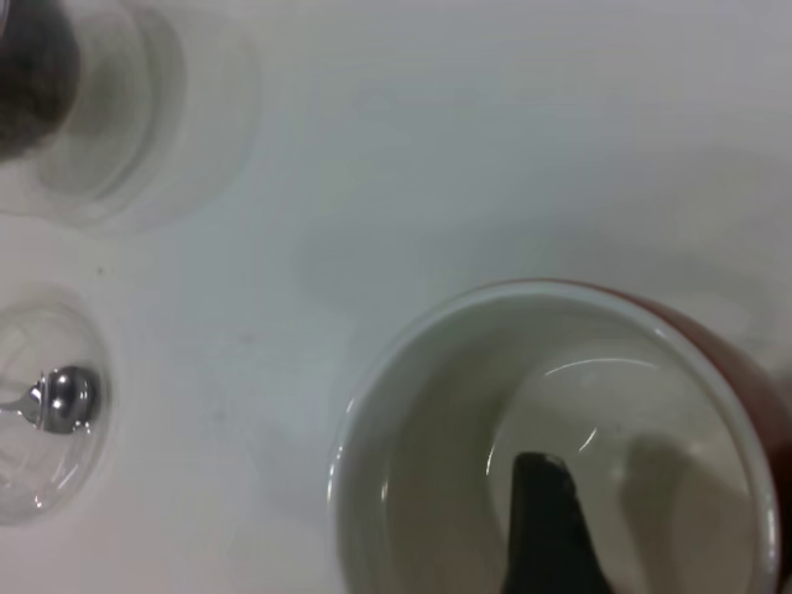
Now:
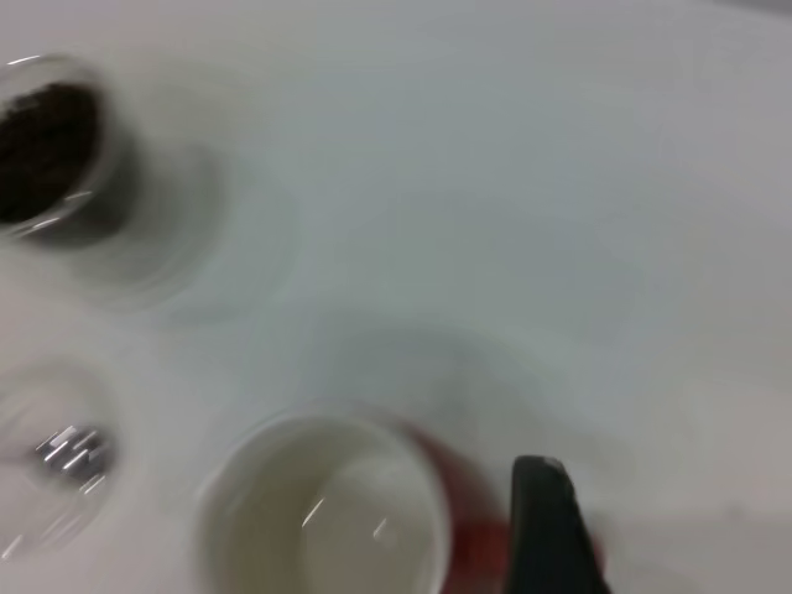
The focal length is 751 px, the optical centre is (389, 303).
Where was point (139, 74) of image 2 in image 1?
out of view
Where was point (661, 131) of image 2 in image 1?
out of view
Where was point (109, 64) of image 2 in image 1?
out of view
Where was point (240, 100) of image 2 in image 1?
out of view
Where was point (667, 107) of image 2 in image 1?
out of view
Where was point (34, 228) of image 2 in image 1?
out of view
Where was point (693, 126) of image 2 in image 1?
out of view
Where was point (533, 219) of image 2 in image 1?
out of view
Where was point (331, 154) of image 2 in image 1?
out of view
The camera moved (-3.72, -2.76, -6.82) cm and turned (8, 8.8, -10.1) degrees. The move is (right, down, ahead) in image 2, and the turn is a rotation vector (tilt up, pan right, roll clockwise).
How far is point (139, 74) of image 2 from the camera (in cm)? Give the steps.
Same point in image 1: out of view, so can't triangulate
Depth: about 38.6 cm
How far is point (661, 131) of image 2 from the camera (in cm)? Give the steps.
Same point in image 1: out of view, so can't triangulate
Depth: about 28.9 cm
